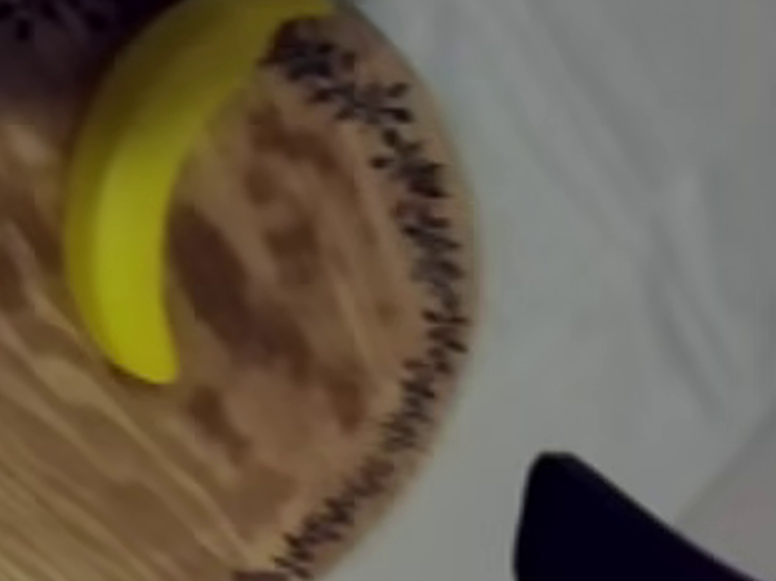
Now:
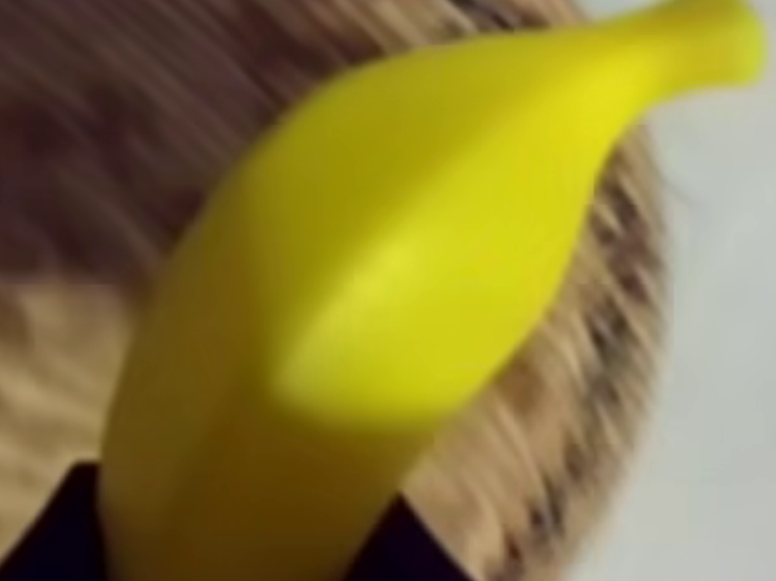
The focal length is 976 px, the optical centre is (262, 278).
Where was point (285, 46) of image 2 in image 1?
[287, 142]
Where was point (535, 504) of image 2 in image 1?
[333, 496]
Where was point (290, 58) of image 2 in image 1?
[287, 151]
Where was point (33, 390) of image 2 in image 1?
[48, 305]
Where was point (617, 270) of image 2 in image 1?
[437, 351]
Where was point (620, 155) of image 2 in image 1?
[463, 277]
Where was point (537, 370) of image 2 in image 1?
[364, 401]
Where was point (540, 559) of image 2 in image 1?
[325, 538]
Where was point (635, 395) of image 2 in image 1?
[423, 441]
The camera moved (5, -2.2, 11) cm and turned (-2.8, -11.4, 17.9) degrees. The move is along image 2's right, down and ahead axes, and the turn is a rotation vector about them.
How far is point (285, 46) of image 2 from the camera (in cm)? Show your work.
Same point in image 1: (287, 142)
Lens distortion: small
Without the rotation = (287, 142) rotated by (2.8, 11.4, -17.9) degrees = (430, 58)
Parallax in x = 430 - 285 = 145 px
Pixels from centre = 430 - 262 = 168 px
Depth = (focal length × move right - pixels from centre × move ahead) / parallax = (976 × 5 - 168 × 11) / 145 = (4880 - 1848) / 145 = 3032 / 145 = 20.9 cm
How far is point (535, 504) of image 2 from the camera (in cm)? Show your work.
Same point in image 1: (333, 496)
Lens distortion: too large to triangulate
Depth by eye ≈ 27.7 cm
